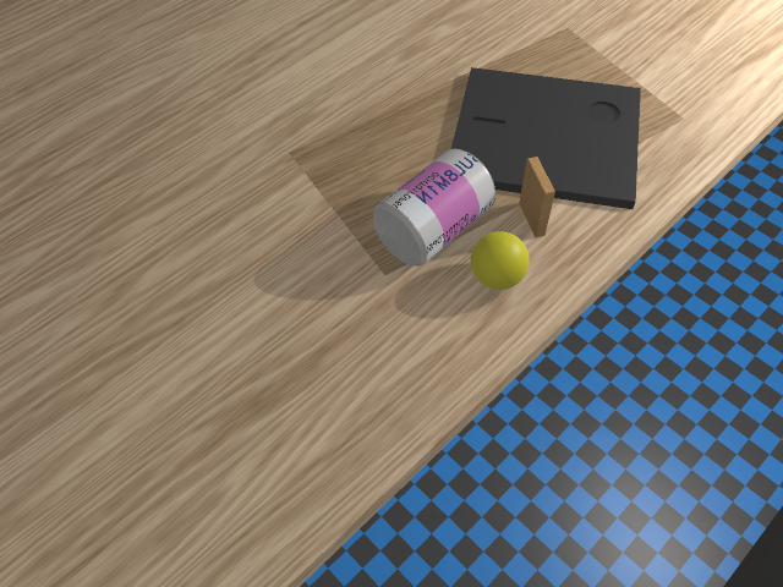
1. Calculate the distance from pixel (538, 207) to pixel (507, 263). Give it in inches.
About 3.3 inches.
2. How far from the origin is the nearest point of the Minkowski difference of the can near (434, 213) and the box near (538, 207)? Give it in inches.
About 1.4 inches.
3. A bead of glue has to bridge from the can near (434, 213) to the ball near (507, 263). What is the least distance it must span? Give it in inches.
About 0.9 inches.
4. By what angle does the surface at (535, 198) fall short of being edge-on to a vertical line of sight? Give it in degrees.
About 0 degrees.
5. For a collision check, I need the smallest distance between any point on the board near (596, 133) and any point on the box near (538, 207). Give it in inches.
About 0.4 inches.
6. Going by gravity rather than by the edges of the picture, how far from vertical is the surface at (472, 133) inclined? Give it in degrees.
About 90 degrees.
